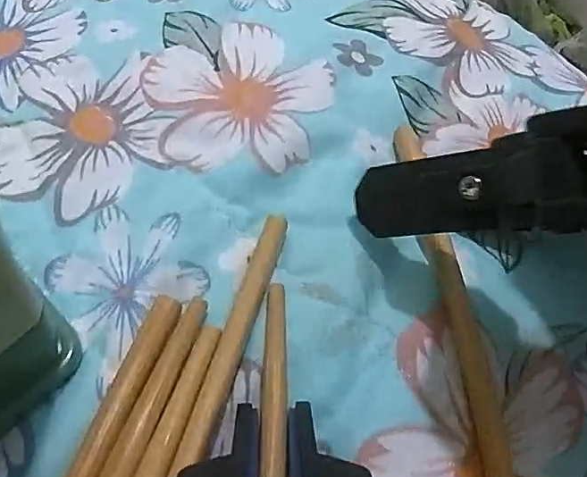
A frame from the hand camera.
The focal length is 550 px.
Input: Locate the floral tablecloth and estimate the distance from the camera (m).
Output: <235, 103>, 0.171 m
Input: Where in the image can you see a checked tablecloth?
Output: checked tablecloth not found
